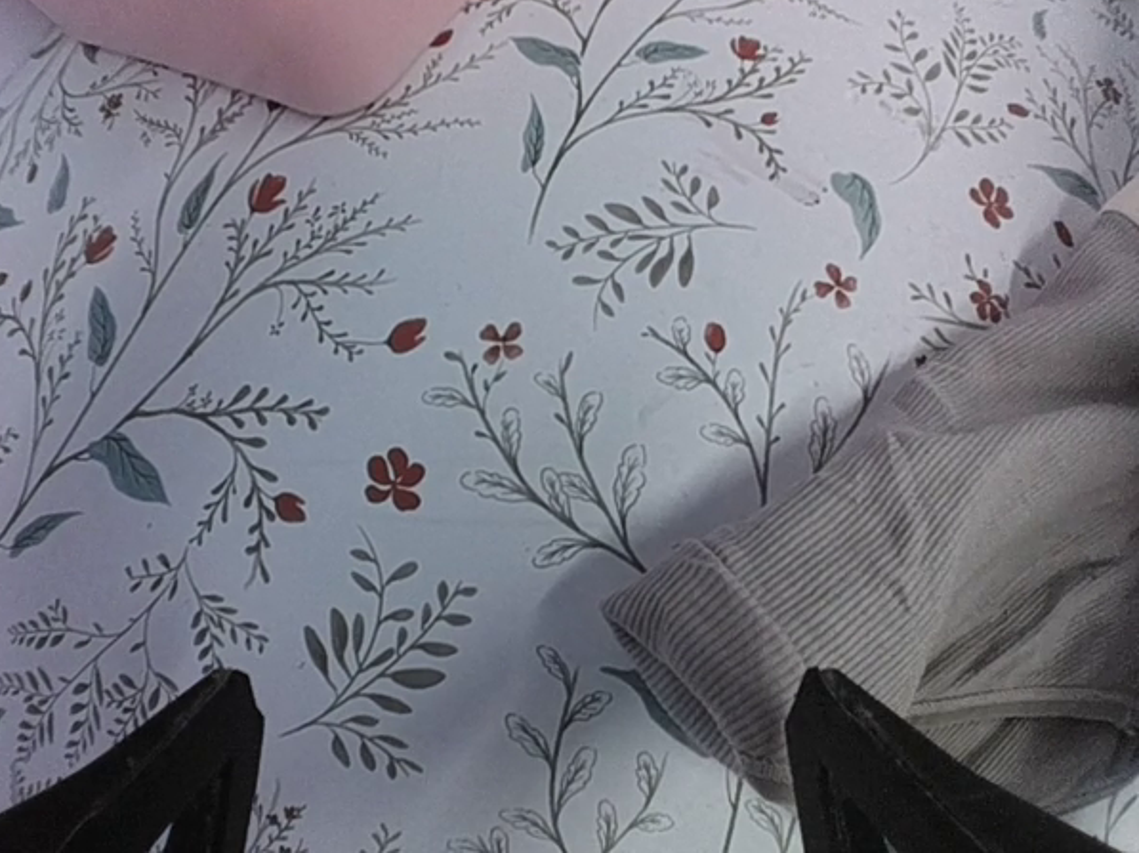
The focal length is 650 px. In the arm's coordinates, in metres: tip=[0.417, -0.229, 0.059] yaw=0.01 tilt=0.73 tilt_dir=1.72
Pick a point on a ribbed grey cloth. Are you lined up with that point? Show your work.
Ribbed grey cloth: at (954, 565)
Where the gripper would land if it went straight down: (555, 663)
Offset right in the image ≈ 0.086 m
Offset up in the image ≈ 0.018 m
Image right, in the arm's axes = (cos(yaw), sin(yaw)) = (cos(0.01), sin(0.01)) = (1.000, 0.010)
Image up, in the arm's axes = (-sin(yaw), cos(yaw)) = (-0.010, 1.000)
Move = offset right × image right + offset up × image up = 0.086 × (1.000, 0.010) + 0.018 × (-0.010, 1.000) = (0.086, 0.019) m
New position = tip + move = (0.417, -0.229) + (0.086, 0.019) = (0.503, -0.210) m
Length of the move = √(0.086² + 0.019²) = 0.088 m
Lined up (within 0.02 m)? 0.088 ≥ 0.02, so no
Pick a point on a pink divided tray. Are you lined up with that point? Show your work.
Pink divided tray: at (310, 23)
Where the gripper would land if it went straight down: (555, 663)
Offset right in the image ≈ -0.058 m
Offset up in the image ≈ 0.160 m
Image right, in the arm's axes = (cos(yaw), sin(yaw)) = (cos(0.01), sin(0.01)) = (1.000, 0.010)
Image up, in the arm's axes = (-sin(yaw), cos(yaw)) = (-0.010, 1.000)
Move = offset right × image right + offset up × image up = -0.058 × (1.000, 0.010) + 0.160 × (-0.010, 1.000) = (-0.060, 0.159) m
New position = tip + move = (0.417, -0.229) + (-0.060, 0.159) = (0.357, -0.070) m
Length of the move = √((-0.060)² + 0.159²) = 0.170 m
Lined up (within 0.02 m)? 0.170 ≥ 0.02, so no
